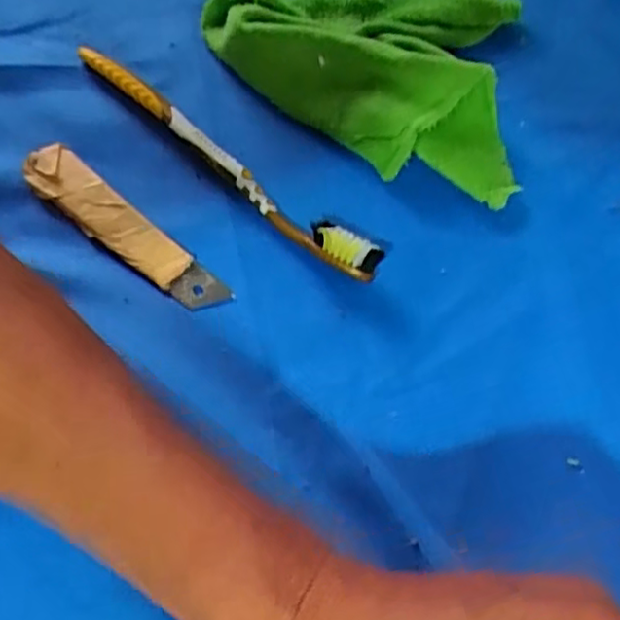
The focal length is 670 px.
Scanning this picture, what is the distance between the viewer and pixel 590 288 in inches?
11.36

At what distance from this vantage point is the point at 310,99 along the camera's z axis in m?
0.312

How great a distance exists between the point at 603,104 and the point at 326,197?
0.147m

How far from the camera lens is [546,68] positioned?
33.4 cm

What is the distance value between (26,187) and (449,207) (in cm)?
19.2

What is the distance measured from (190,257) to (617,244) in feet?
0.632

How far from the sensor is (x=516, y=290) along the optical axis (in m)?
0.286

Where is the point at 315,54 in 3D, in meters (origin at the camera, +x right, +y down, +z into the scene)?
(0.003, -0.118, 0.309)

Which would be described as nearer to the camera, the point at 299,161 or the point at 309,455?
the point at 309,455

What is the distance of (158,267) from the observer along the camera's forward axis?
296 millimetres

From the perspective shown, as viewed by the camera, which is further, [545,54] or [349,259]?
[545,54]

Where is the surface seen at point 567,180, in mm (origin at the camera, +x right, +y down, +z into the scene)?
(122, -61, 311)

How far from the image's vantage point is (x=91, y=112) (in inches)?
12.79

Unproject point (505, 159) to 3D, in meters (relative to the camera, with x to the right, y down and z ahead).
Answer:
(0.092, -0.071, 0.310)

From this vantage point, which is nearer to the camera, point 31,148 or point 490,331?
point 490,331

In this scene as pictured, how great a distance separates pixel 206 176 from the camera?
310mm

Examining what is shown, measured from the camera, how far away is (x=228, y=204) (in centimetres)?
30.4

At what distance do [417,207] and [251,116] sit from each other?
9.4 cm

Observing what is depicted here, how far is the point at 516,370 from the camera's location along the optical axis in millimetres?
274

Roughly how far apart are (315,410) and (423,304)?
0.211 ft

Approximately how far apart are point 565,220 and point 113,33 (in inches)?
9.74
